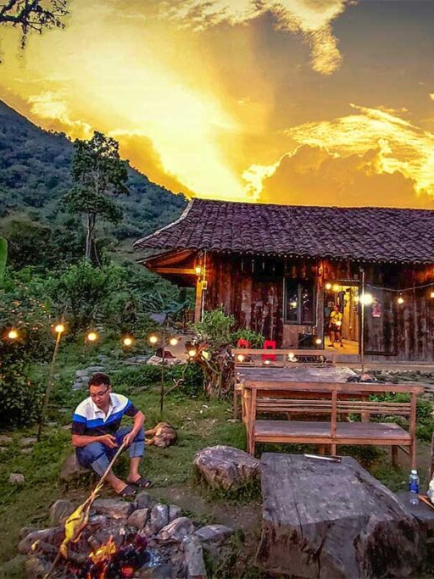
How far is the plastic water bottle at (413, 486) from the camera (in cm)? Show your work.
Opposite edges: (414, 468), (414, 504)
Real size ≈ 35.2 cm
Size in pixels = 504 - 468 = 36 px
Focal length ≈ 350 px
Distance = focal length * real size / size in pixels = 350 * 35.2 / 36 = 342.2 cm
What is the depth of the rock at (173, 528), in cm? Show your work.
Opposite edges: (159, 540), (189, 518)
Real size ≈ 35.1 cm
Size in pixels = sqrt((189 - 159)^2 + (540 - 518)^2) = 37 px
Distance = focal length * real size / size in pixels = 350 * 35.1 / 37 = 332.0 cm
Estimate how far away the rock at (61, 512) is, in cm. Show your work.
Opposite edges: (68, 499), (50, 524)
Real size ≈ 31.0 cm
Size in pixels = sqrt((68 - 50)^2 + (524 - 499)^2) = 31 px
Distance = focal length * real size / size in pixels = 350 * 31.0 / 31 = 350.0 cm
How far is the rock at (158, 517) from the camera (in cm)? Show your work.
Opposite edges: (155, 504), (155, 534)
Real size ≈ 29.4 cm
Size in pixels = 534 - 504 = 30 px
Distance = focal length * real size / size in pixels = 350 * 29.4 / 30 = 343.0 cm
